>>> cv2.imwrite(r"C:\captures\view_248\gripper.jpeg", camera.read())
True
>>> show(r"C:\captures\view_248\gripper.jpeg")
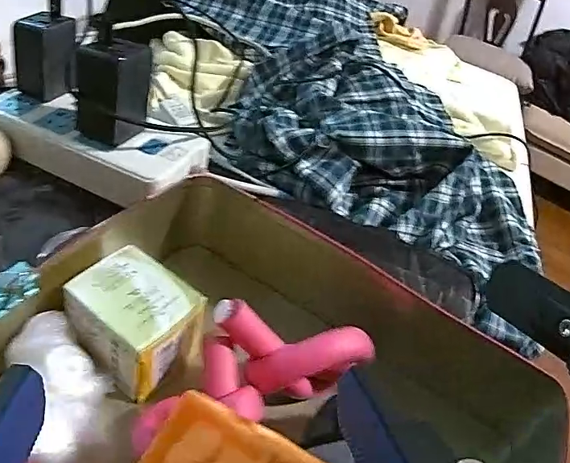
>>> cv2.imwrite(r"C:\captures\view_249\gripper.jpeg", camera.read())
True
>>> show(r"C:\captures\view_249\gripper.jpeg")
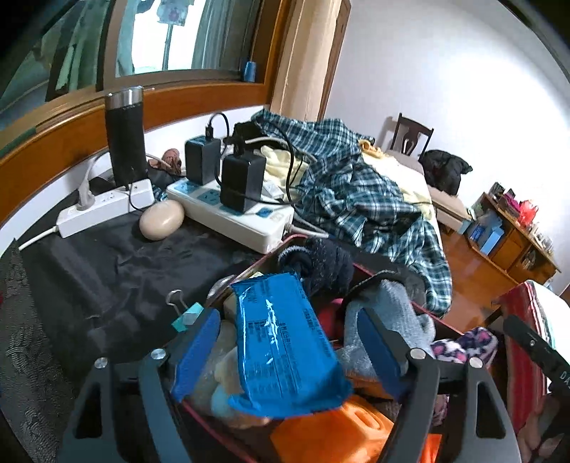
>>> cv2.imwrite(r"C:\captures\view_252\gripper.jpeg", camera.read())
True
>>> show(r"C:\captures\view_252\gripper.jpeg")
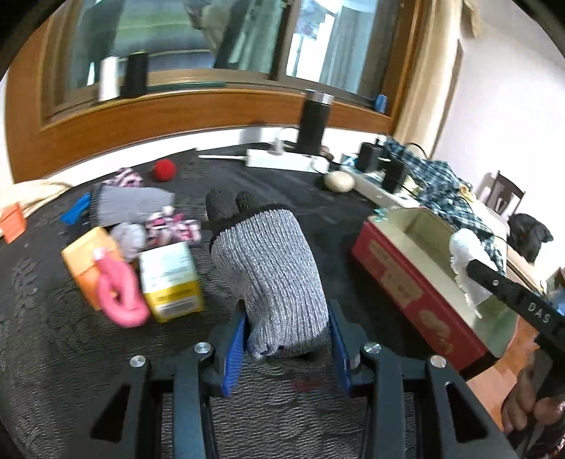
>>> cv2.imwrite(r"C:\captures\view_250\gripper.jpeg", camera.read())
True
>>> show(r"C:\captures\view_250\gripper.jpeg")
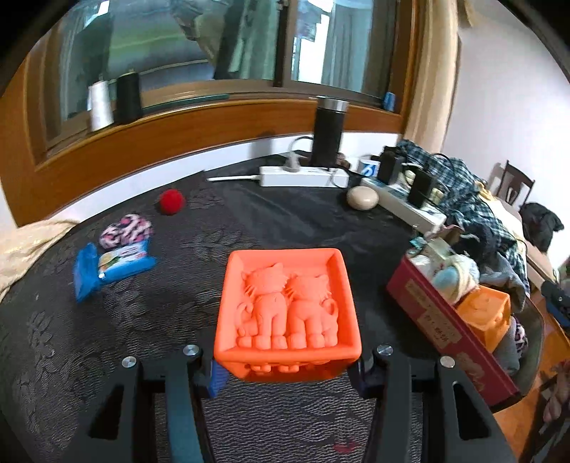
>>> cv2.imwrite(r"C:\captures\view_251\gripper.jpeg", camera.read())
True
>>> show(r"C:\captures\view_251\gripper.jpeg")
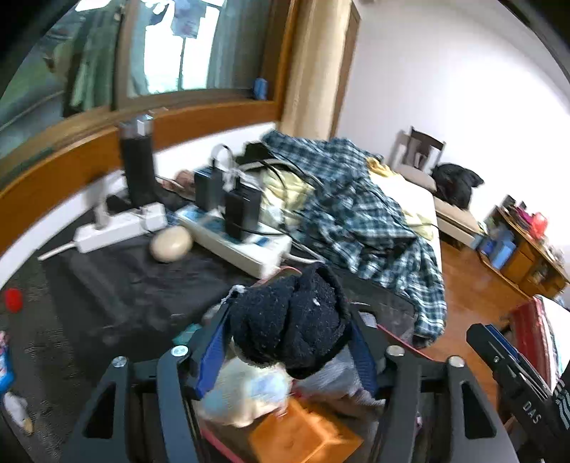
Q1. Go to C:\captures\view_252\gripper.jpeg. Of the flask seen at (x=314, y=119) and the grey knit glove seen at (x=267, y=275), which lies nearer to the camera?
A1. grey knit glove

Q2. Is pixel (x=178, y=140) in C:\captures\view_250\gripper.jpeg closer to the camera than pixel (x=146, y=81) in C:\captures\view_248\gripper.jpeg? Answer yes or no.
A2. No

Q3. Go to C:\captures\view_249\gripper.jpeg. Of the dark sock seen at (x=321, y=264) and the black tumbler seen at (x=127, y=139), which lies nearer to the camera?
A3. dark sock

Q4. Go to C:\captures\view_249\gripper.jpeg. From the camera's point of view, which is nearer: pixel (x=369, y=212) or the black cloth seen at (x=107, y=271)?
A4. black cloth seen at (x=107, y=271)

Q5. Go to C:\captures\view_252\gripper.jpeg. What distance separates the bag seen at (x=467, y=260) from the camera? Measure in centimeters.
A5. 16

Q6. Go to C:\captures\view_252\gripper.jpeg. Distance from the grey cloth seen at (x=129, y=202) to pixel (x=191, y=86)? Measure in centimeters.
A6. 42

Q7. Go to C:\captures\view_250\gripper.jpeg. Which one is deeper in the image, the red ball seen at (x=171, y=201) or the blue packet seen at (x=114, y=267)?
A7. red ball

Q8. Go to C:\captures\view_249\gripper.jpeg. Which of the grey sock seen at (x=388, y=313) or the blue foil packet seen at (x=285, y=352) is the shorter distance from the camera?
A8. blue foil packet

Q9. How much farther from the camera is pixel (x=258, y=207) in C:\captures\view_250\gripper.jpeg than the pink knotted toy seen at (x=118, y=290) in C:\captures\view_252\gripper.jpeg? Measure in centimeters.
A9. 21

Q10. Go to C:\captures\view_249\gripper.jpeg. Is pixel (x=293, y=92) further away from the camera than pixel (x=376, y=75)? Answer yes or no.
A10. No

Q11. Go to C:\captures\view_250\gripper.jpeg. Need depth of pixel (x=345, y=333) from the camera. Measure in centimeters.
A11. 7

